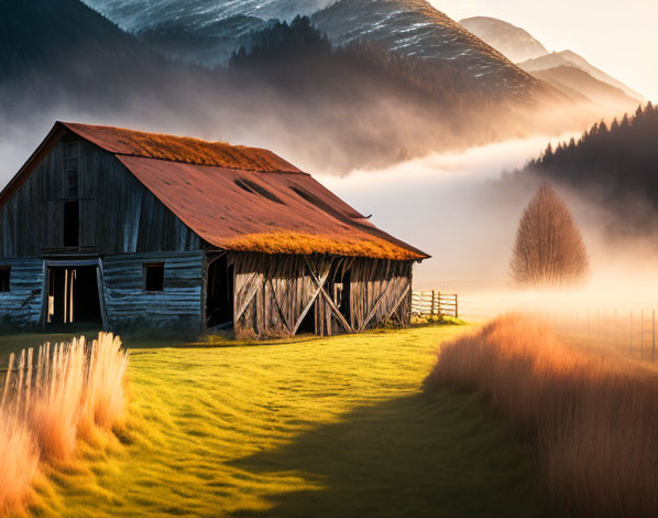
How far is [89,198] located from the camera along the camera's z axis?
26206 millimetres

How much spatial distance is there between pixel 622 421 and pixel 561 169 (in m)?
71.4

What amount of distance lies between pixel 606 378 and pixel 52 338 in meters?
19.7

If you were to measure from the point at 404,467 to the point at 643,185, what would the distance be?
2528 inches

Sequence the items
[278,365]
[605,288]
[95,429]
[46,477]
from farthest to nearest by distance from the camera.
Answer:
[605,288] → [278,365] → [95,429] → [46,477]

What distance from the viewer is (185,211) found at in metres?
24.0

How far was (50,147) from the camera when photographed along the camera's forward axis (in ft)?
89.6

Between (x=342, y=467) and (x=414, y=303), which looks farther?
(x=414, y=303)

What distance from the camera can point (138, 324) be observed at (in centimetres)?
2479

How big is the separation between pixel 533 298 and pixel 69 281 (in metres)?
30.8

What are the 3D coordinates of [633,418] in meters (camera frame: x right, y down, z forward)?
(3.14, 1.65, 7.22)

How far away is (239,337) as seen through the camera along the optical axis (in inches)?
927

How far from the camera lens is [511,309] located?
26.2m

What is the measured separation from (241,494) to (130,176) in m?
19.8

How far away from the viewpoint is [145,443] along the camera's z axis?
9057 mm

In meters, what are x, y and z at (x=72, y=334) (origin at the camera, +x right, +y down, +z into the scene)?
(-9.79, 2.87, 25.37)

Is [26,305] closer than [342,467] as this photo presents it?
No

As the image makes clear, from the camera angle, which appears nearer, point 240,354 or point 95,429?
point 95,429

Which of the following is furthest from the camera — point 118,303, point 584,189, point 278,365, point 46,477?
point 584,189

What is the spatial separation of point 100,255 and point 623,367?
66.3 feet

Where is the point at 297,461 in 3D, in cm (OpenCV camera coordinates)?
(-40, 257, 860)

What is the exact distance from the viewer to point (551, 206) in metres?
52.3

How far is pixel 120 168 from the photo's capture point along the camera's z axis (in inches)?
1002
